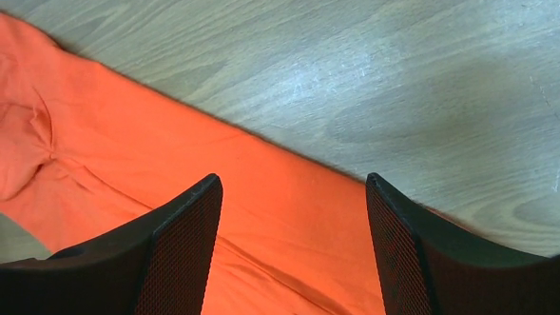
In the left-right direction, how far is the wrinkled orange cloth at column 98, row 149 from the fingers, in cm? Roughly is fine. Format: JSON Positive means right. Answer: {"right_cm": -18}
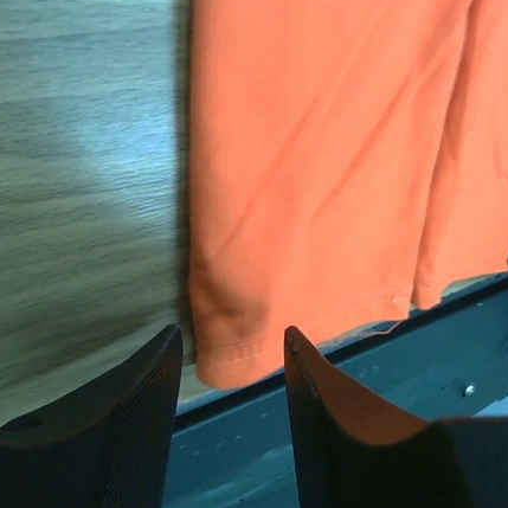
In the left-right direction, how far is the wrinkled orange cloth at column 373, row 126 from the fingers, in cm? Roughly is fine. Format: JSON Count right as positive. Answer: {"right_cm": 5}
